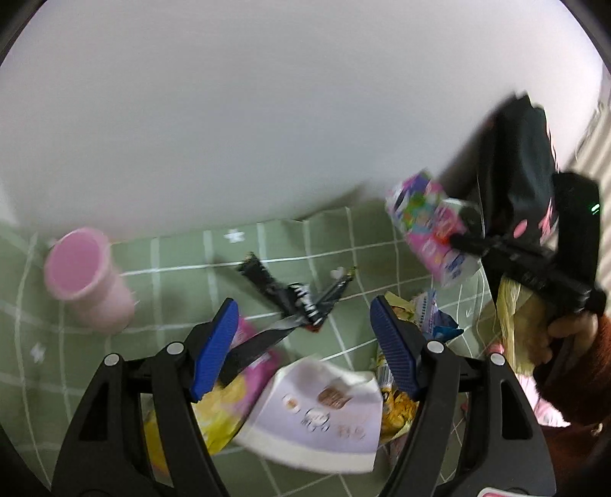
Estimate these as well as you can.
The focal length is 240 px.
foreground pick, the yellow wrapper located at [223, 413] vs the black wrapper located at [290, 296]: the yellow wrapper
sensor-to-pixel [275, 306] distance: 0.199 m
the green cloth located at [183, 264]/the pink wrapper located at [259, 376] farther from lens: the green cloth
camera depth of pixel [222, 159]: 0.169 m
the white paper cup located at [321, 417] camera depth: 0.133 m
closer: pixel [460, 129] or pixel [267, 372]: pixel [267, 372]
